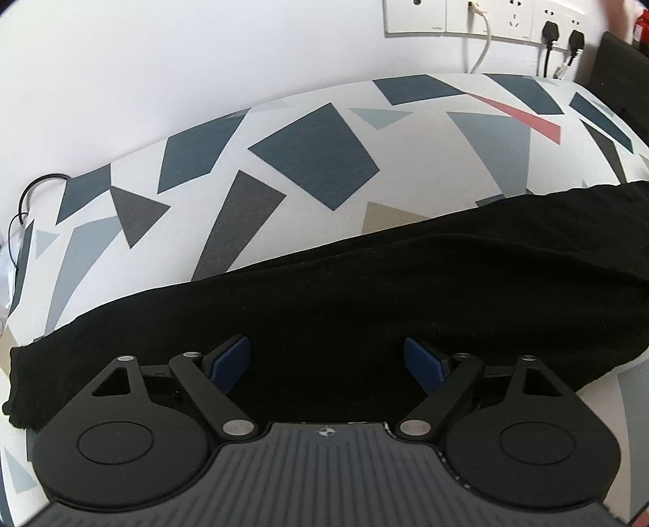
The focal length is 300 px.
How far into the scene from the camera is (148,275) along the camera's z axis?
21.3 cm

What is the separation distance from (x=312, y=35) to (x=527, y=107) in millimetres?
279

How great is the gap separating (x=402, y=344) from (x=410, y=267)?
0.142 ft

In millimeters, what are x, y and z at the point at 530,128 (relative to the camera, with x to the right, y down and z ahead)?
(232, -159, 257)

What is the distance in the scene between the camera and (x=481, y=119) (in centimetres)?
26.8

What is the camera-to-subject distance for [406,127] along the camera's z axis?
26.6 centimetres

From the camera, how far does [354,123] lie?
276mm

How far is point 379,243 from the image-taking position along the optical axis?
7.31 inches

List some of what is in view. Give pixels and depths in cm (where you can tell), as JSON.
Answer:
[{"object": "black cable", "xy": [29, 186]}, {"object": "black garment", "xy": [365, 292], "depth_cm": 15.3}, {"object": "patterned cloth", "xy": [308, 154], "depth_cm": 25.8}]

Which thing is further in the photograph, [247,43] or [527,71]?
[527,71]

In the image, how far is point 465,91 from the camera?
0.993 ft

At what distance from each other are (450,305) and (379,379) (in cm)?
5.2

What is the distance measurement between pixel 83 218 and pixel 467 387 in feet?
1.29

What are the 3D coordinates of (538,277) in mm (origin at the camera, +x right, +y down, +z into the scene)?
(124, 5, 145)

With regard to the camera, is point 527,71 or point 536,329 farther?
point 527,71

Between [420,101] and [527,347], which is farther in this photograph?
[420,101]

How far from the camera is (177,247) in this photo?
0.728 ft

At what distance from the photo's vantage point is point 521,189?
0.695ft
